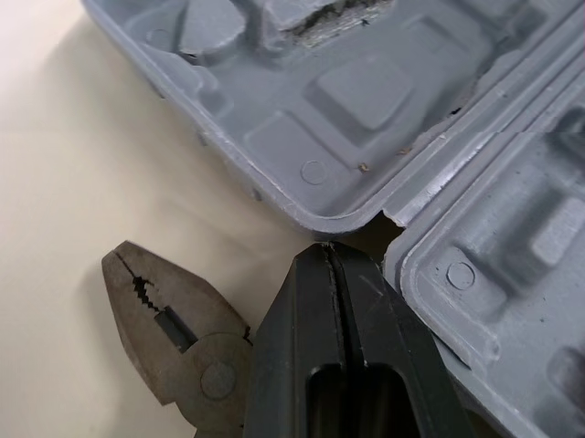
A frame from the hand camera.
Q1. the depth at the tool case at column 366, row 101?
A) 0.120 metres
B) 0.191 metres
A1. A

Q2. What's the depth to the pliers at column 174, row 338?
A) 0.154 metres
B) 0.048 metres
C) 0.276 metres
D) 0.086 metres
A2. D

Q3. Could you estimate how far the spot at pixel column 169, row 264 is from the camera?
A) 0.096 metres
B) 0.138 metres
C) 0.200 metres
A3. A

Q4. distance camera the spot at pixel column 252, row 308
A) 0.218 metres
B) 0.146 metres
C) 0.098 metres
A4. C

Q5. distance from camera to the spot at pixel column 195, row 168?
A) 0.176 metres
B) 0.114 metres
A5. B

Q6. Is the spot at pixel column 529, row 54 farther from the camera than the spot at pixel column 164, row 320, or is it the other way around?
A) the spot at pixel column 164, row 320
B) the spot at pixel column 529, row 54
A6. B

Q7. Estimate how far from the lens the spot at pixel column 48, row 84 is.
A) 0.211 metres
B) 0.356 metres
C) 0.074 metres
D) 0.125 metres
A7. D

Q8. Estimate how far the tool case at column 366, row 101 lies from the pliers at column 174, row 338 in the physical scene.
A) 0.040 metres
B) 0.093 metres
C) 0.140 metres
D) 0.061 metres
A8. B

